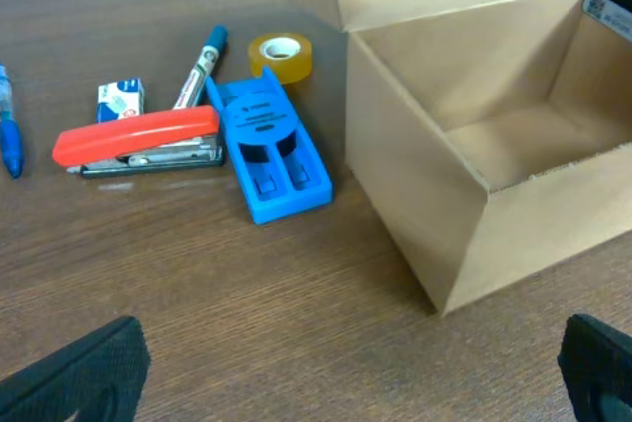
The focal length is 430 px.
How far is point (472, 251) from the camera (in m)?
0.20
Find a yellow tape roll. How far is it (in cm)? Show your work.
Position in the image: (281, 51)
Opposite edges: (250, 58), (312, 58)
Span in pixels = 312 − 250 = 62 px
Real span ≈ 5.2 cm
Depth = focal length × real span / span in pixels = 430 × 5.2 / 62 = 36.1 cm
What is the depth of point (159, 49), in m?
0.39
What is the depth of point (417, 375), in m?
0.22
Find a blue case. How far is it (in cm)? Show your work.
Position in the image: (281, 172)
Opposite edges: (229, 154), (303, 127)
Span in pixels = √((303 − 229)² + (154 − 127)²) = 79 px
Real span ≈ 5.3 cm
Depth = focal length × real span / span in pixels = 430 × 5.3 / 79 = 28.8 cm
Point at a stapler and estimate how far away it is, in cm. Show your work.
Position in the image: (158, 141)
Opposite edges: (52, 153), (218, 135)
Span in pixels = √((218 − 52)² + (153 − 135)²) = 167 px
Real span ≈ 10.2 cm
Depth = focal length × real span / span in pixels = 430 × 10.2 / 167 = 26.3 cm
